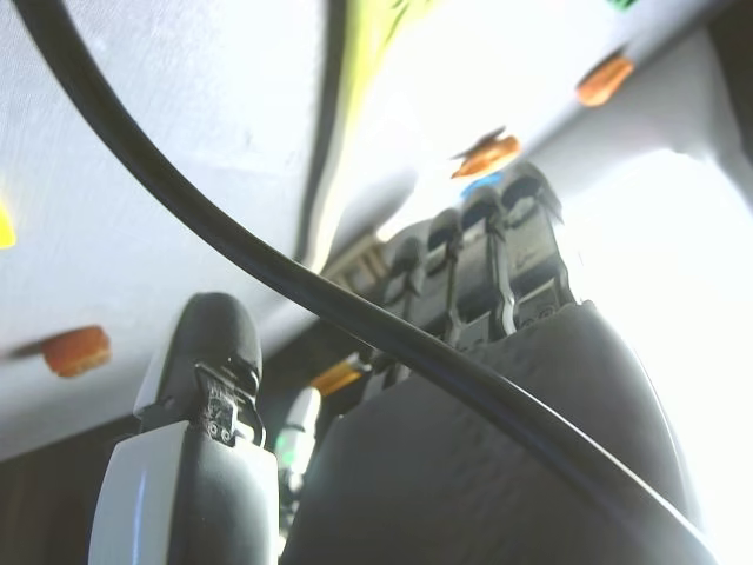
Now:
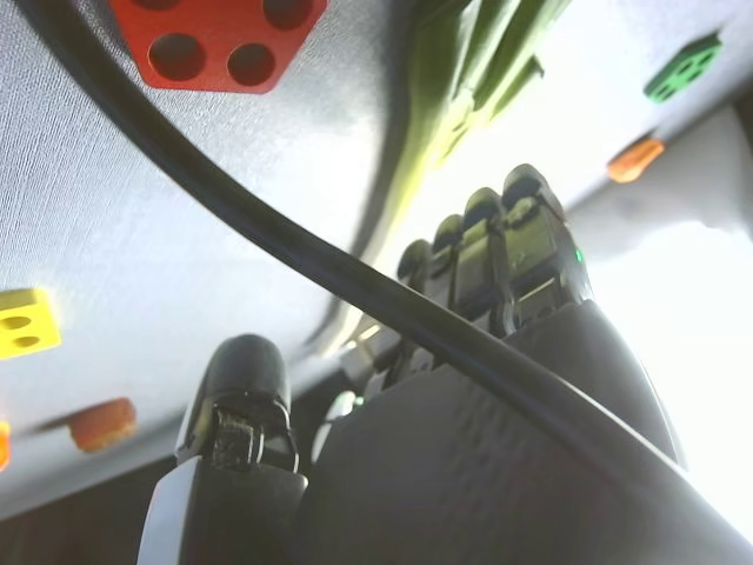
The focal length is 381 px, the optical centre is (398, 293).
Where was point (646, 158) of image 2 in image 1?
[615, 78]
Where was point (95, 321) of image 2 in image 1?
[51, 225]
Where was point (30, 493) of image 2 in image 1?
[16, 434]
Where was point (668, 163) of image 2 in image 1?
[640, 87]
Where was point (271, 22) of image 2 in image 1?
out of view
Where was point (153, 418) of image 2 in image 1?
[132, 354]
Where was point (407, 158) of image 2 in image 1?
[354, 41]
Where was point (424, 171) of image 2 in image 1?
[372, 55]
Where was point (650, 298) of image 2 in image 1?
[619, 228]
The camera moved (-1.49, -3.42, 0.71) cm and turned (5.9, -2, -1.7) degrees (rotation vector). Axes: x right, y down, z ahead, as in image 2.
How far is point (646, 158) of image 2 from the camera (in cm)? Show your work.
Same point in image 1: (615, 78)
Lens distortion: small
With the camera's turn undone = (615, 78) rotated by (-5.9, 2, 1.7) degrees = (627, 130)
Shift in y = 130 − 158 = -28 px
Pixels from centre = 130 − 293 = -163 px
Depth = (focal length × move down − pixels from centre × move ahead) / shift = (381 × (-3.42) − (-163) × 0.71) / (-28) = (-1303.02 − (-115.73)) / (-28) = -1187.29 / (-28) = 42.4 cm
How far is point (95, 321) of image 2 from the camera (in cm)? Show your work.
Same point in image 1: (51, 225)
Lens distortion: small
With the camera's turn undone = (51, 225) rotated by (-5.9, 2, 1.7) degrees = (81, 257)
Shift in y = 257 − 321 = -64 px
Pixels from centre = 257 − 293 = -36 px
Depth = (focal length × move down − pixels from centre × move ahead) / shift = (381 × (-3.42) − (-36) × 0.71) / (-64) = (-1303.02 − (-25.56)) / (-64) = -1277.46 / (-64) = 20.0 cm
